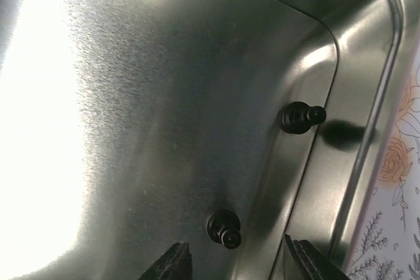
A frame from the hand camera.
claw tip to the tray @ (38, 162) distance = 96 mm
